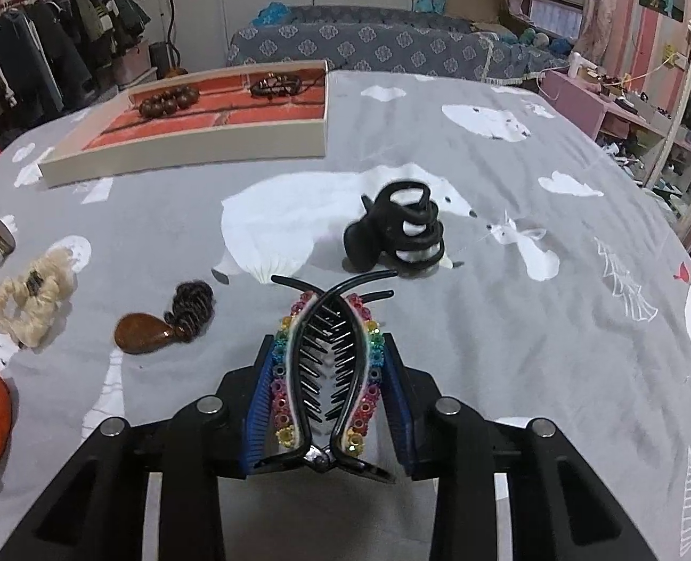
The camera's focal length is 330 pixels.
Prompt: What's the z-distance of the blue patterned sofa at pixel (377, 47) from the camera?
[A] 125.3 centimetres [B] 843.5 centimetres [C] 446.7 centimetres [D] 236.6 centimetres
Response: [A] 125.3 centimetres

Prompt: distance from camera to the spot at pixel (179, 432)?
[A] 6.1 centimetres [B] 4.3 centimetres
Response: [A] 6.1 centimetres

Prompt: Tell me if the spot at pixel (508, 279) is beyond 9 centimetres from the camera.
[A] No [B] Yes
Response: [B] Yes

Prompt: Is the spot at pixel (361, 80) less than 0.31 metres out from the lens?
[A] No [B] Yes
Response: [A] No

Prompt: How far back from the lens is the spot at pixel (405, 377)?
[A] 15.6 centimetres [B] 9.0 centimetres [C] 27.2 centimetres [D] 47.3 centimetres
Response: [B] 9.0 centimetres

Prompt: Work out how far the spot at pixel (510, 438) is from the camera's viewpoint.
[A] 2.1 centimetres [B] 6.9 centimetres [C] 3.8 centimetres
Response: [B] 6.9 centimetres

